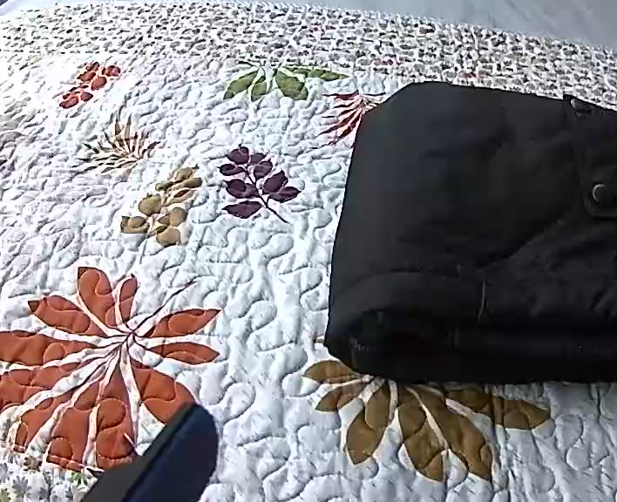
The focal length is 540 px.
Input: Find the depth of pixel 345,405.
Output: about 30.8 cm
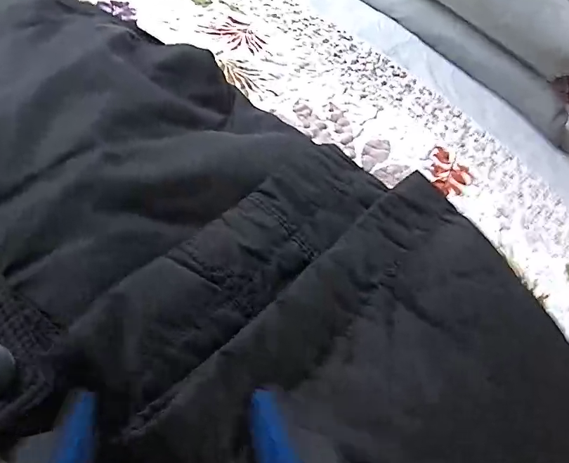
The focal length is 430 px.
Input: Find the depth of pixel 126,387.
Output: about 11.4 cm
